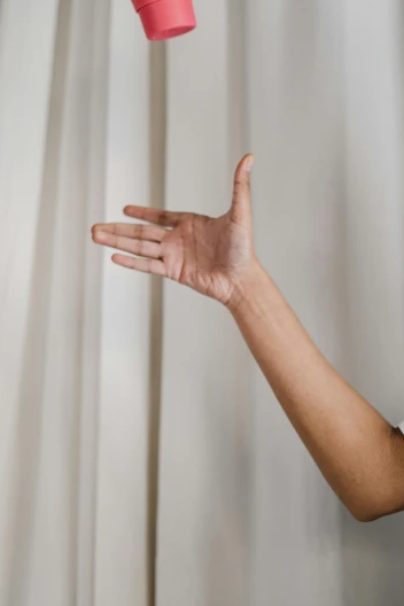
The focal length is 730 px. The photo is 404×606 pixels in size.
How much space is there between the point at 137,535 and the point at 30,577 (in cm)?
17

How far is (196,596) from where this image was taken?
3.03ft

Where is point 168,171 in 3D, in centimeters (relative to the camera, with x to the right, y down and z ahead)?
(-5, -18, 101)

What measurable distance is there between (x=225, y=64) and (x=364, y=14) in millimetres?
199

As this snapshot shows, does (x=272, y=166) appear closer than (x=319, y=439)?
No

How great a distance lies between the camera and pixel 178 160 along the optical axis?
1.00m

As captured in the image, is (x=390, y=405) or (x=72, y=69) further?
(x=72, y=69)

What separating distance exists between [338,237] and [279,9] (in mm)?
330

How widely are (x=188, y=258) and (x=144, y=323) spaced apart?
17 cm

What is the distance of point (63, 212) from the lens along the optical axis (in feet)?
3.57

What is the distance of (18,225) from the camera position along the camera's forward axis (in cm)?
105

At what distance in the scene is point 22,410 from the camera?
1.07 m

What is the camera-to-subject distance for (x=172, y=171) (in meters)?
1.00

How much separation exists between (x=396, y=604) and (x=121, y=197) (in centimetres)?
63

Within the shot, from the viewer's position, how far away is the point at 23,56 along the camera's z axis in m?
1.08

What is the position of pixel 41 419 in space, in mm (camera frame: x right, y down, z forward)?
(-228, 166, 1048)

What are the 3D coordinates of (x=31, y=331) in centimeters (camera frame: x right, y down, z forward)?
(-25, 4, 108)

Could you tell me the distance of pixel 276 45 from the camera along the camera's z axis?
996 mm

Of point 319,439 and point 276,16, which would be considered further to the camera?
point 276,16

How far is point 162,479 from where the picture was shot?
0.95m

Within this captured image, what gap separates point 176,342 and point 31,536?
13.4 inches
